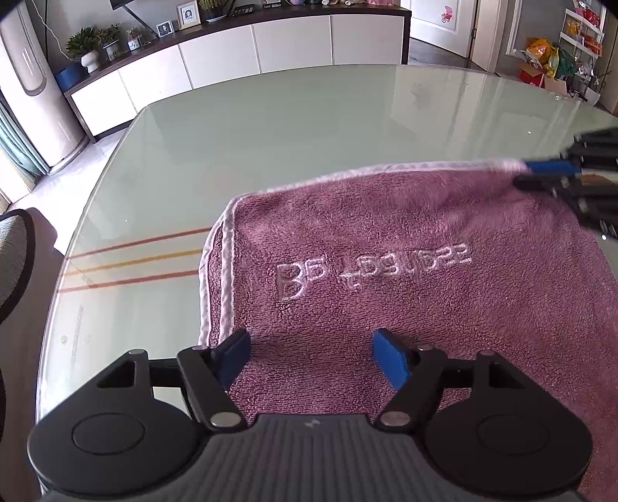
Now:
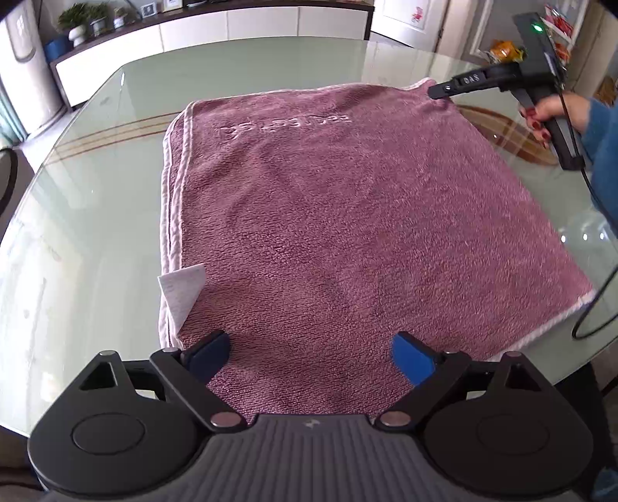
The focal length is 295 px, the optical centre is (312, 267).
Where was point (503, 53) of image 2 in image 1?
[539, 51]
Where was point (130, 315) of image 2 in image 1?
out of view
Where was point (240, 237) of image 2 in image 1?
hidden
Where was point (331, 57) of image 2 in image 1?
[392, 99]
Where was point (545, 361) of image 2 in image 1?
out of view
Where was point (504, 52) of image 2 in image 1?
[540, 50]
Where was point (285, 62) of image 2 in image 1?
[336, 114]
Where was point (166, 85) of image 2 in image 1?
[179, 161]
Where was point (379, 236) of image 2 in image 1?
hidden
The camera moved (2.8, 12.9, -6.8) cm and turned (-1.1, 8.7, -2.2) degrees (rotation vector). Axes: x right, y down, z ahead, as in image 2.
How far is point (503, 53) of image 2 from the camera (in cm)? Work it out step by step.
Match in image 1: (539, 51)
Lens distortion: too large to triangulate
Depth ≈ 134.3 cm
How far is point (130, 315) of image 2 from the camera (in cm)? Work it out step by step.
Match in image 1: out of view, so can't triangulate
Depth ≈ 15.4 cm
